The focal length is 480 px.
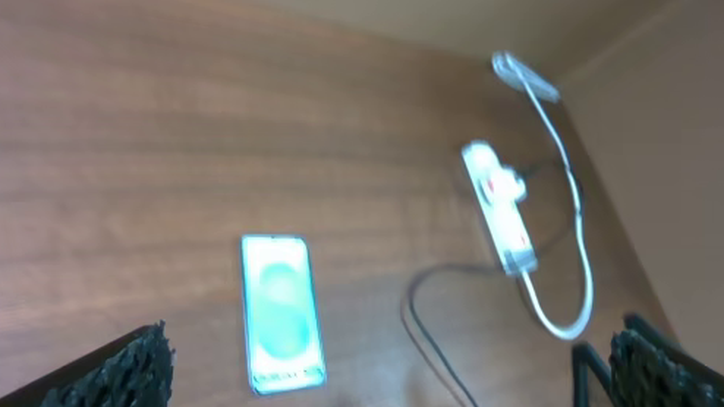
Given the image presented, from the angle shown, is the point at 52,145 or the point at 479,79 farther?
the point at 479,79

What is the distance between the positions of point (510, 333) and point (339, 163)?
1.050ft

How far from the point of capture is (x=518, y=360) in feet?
2.014

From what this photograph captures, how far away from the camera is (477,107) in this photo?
826 millimetres

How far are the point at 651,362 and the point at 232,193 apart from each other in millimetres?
457

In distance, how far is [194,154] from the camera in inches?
19.49

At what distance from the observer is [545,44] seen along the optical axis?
912 mm

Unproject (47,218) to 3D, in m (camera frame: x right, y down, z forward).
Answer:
(-0.252, 0.012, 0.402)

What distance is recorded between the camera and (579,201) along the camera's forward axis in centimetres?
87.8

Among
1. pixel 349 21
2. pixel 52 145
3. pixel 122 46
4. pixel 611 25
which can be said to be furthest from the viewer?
pixel 611 25

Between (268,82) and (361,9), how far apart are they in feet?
0.690

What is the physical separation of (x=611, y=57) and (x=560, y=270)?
50.1cm

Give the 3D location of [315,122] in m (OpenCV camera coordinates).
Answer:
(-0.057, -0.103, 0.603)

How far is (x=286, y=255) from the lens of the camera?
49.3cm

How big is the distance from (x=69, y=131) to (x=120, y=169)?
0.053 metres

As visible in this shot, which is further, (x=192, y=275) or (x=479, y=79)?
(x=479, y=79)

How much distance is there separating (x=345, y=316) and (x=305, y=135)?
222 mm

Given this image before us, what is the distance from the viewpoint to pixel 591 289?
77.0cm

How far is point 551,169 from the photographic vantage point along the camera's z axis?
87.4 centimetres

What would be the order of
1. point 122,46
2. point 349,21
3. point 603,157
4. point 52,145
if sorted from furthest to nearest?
point 603,157 → point 349,21 → point 122,46 → point 52,145

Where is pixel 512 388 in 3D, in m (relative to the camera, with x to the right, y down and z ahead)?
(0.188, 0.231, 0.586)

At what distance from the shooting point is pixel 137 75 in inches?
19.65

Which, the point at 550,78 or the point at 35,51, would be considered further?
the point at 550,78
